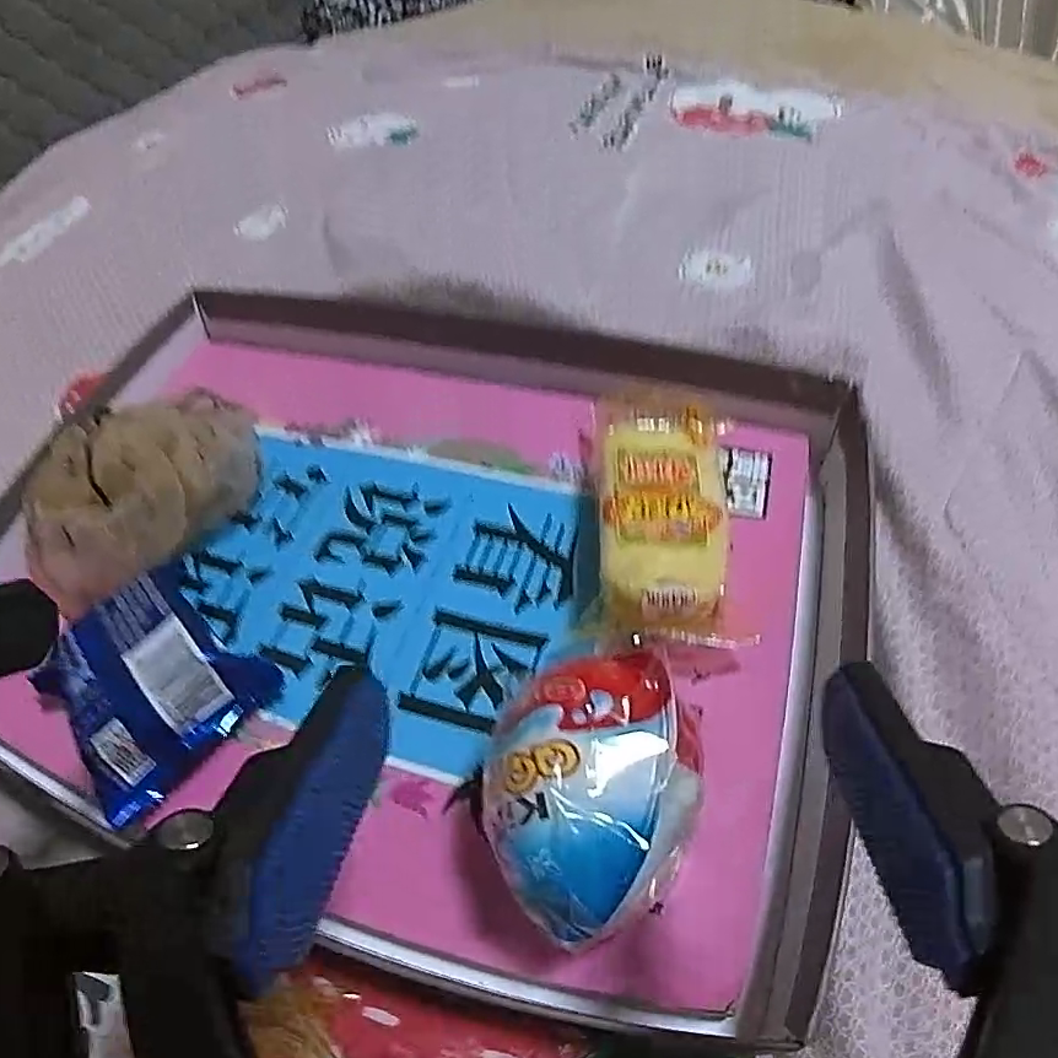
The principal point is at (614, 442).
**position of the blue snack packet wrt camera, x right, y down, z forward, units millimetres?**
(-127, 61, 180)

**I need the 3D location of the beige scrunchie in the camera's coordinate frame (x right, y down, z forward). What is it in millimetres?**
(-159, 3, 220)

